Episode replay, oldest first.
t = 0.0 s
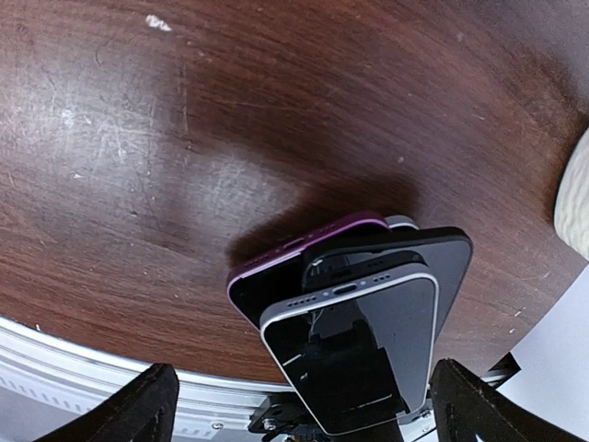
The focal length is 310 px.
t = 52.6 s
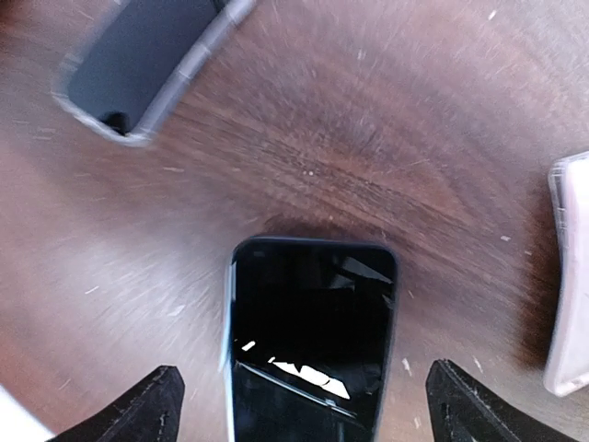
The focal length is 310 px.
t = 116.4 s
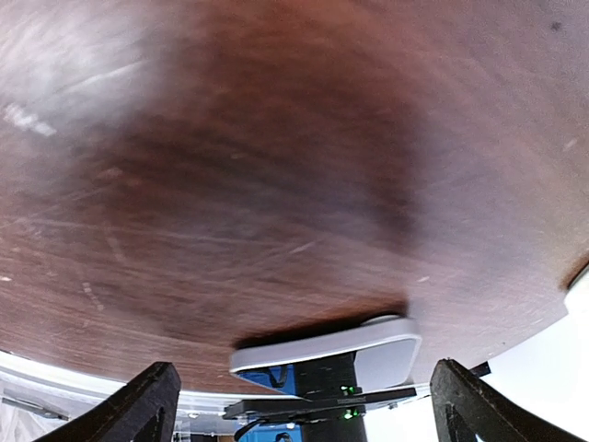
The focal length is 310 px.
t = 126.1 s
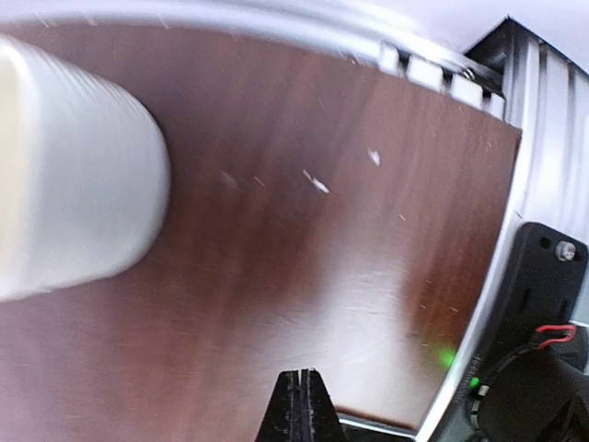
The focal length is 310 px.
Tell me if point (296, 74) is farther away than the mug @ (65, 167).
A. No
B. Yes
B. Yes
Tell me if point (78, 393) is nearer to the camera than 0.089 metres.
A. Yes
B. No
B. No
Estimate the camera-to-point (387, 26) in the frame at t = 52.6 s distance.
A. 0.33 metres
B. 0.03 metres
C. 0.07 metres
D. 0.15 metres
D. 0.15 metres
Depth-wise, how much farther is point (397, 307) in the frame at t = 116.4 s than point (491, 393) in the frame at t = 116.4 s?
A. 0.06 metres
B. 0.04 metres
B. 0.04 metres
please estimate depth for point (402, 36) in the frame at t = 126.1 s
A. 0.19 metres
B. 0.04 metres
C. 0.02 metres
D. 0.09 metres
A. 0.19 metres
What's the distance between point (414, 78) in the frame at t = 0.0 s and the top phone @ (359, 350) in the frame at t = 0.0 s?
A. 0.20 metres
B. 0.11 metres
B. 0.11 metres
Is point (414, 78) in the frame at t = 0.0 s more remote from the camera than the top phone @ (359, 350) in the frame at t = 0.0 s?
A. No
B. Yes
A. No
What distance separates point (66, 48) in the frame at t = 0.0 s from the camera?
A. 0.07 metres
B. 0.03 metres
A. 0.07 metres
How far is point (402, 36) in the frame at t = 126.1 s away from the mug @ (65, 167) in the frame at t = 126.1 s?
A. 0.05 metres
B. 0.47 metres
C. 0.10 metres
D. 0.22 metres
D. 0.22 metres
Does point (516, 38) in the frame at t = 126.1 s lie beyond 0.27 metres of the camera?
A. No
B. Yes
A. No
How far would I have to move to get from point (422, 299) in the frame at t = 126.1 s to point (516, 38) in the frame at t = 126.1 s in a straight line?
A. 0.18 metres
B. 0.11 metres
A. 0.18 metres
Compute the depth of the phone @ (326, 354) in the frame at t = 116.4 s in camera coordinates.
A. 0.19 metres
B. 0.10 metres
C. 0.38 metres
B. 0.10 metres
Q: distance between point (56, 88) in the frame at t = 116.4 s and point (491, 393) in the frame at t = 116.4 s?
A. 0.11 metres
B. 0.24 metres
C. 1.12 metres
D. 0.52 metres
A. 0.11 metres
